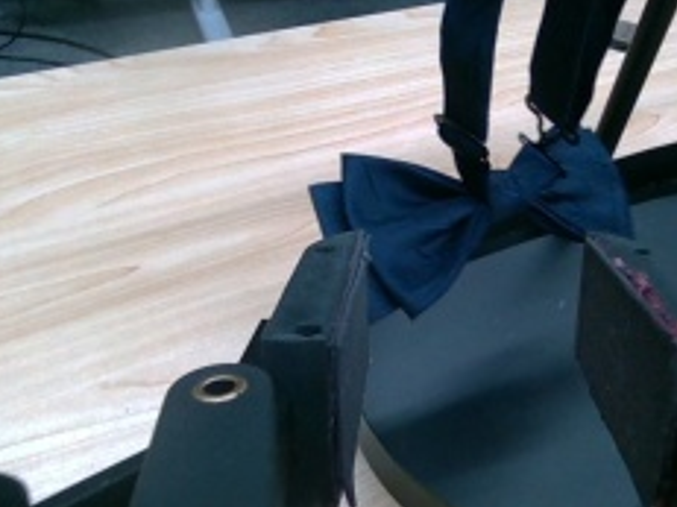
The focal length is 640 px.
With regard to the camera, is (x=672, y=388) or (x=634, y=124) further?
(x=634, y=124)

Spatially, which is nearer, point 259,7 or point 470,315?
point 470,315

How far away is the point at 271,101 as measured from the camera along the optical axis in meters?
0.394

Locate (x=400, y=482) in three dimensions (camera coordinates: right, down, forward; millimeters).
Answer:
(22, 80, 223)

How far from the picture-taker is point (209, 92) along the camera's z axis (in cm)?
39.8

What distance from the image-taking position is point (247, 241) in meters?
0.320

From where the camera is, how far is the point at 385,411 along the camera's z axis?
25.8 cm

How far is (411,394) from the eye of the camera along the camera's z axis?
10.36 inches

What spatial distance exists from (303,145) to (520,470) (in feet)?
0.702

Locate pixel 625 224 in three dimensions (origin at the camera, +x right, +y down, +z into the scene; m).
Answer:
(0.107, -0.011, 0.226)

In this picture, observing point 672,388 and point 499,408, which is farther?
point 499,408

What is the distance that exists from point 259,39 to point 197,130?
0.332 ft

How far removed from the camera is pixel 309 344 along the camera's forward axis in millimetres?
74

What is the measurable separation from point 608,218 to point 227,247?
179 mm

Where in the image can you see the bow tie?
[470,215]

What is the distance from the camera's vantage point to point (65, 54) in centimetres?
152.4

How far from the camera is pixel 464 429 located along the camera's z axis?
0.829 feet

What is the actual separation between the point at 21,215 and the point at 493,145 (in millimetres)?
253
